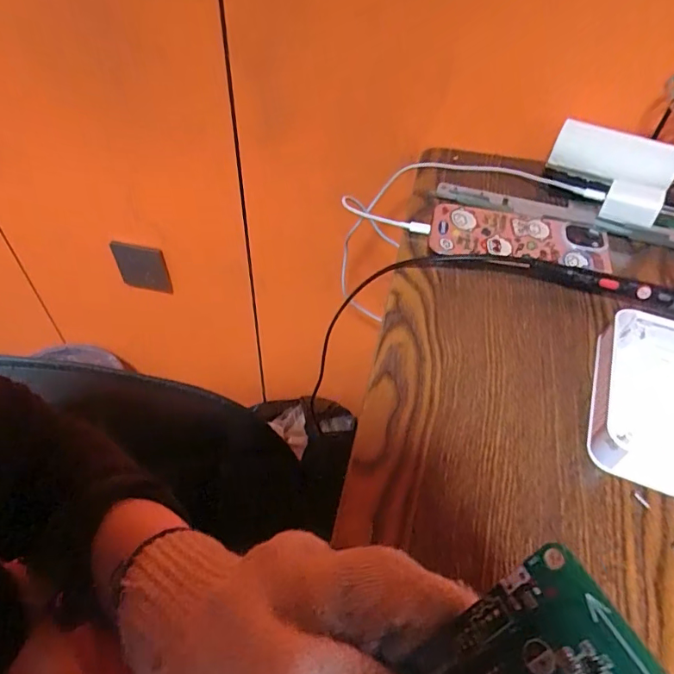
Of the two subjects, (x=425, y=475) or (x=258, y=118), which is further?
(x=258, y=118)

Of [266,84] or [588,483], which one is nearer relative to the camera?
[588,483]

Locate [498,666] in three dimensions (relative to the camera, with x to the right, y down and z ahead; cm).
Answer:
(3.8, 7.7, 11.6)

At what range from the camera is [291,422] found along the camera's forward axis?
0.836 meters

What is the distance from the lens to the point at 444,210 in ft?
1.406

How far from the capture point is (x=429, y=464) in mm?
295

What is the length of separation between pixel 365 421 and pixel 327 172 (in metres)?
0.351

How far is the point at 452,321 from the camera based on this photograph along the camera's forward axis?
1.178 feet

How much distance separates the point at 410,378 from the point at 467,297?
0.089 m

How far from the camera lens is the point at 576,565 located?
110mm

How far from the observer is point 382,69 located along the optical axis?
41.1 centimetres

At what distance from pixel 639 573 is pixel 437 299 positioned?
0.206 m

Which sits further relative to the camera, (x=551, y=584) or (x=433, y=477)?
(x=433, y=477)

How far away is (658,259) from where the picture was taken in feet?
1.364

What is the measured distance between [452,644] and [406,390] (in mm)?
203

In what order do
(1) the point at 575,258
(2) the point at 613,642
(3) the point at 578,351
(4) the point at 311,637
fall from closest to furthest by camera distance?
(2) the point at 613,642
(4) the point at 311,637
(3) the point at 578,351
(1) the point at 575,258

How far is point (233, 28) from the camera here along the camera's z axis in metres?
0.277

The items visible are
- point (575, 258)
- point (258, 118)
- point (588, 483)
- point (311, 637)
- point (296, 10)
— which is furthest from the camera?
point (258, 118)

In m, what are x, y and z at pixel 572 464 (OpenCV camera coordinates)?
(0.140, 0.076, 0.298)

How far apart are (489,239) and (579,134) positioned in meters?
0.124

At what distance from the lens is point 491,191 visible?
0.455 metres

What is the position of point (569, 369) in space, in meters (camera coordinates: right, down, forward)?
(0.155, 0.022, 0.336)

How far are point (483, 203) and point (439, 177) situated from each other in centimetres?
5.8
